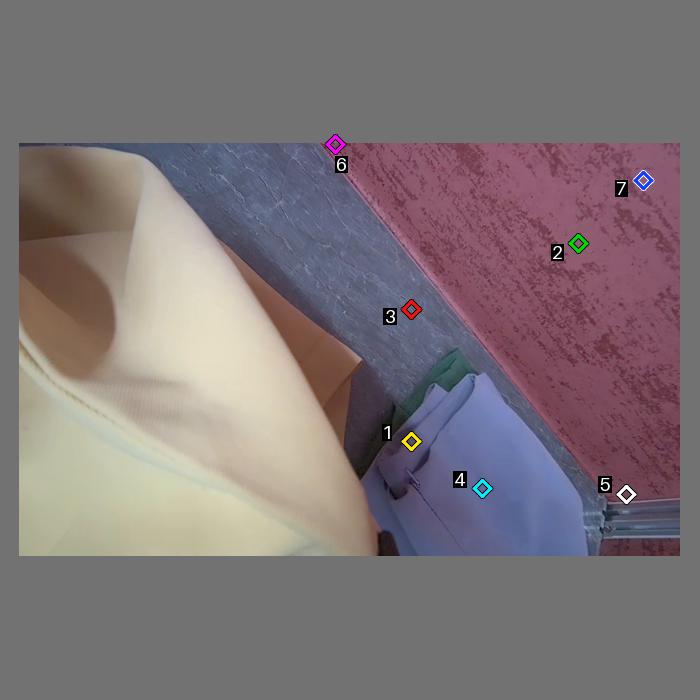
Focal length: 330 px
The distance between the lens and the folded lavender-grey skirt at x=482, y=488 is 29 cm.
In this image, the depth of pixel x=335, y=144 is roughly 49 cm.
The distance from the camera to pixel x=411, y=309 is 42 cm.
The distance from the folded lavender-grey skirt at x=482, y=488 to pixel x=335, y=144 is 46 cm.
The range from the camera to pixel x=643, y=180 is 30 cm.
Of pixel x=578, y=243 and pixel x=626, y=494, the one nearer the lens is pixel x=578, y=243.
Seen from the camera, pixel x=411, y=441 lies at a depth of 27 cm.
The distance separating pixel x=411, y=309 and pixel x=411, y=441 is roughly 19 cm.
